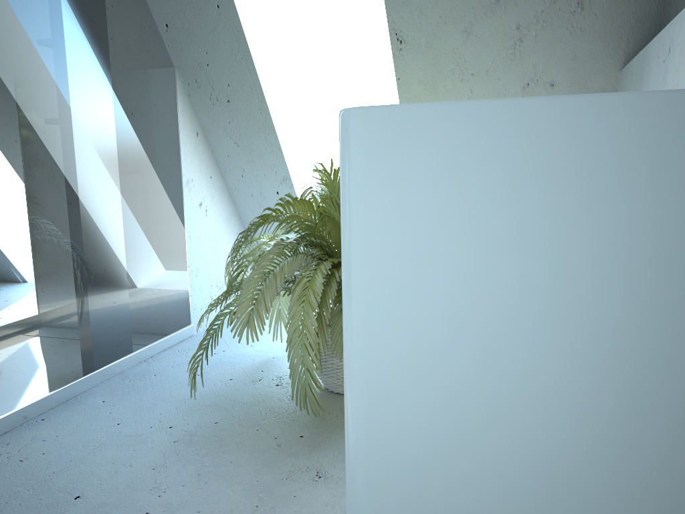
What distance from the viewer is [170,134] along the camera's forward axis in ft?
9.50

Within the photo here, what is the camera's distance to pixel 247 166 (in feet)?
10.8

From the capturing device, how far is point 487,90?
2.63 meters

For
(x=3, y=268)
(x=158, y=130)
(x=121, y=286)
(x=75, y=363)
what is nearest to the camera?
(x=3, y=268)

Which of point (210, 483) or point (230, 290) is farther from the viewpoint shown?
point (230, 290)

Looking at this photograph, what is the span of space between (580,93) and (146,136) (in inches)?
75.9

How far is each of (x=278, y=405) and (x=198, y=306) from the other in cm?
115

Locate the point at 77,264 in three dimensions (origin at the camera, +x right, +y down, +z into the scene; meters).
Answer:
(-1.04, 0.03, 2.32)

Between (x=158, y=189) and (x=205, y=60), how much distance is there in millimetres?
658

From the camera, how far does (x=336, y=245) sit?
2204mm

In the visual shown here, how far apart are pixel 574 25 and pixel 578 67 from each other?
7.4 inches

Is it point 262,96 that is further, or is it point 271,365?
point 262,96

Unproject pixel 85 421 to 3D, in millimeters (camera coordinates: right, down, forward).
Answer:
(-904, 579, 2091)

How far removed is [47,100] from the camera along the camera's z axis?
215cm

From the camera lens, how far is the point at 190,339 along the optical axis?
3.05 metres

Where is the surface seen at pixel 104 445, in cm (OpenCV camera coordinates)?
(-76, 61, 191)

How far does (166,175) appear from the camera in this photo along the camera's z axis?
2866mm

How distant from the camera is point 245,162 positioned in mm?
3267

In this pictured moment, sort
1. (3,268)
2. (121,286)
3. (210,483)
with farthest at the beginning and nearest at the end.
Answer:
(121,286) → (3,268) → (210,483)

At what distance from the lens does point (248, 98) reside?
296 centimetres

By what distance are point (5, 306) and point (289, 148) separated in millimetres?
1676

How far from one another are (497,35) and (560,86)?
363 millimetres

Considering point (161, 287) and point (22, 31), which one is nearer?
point (22, 31)
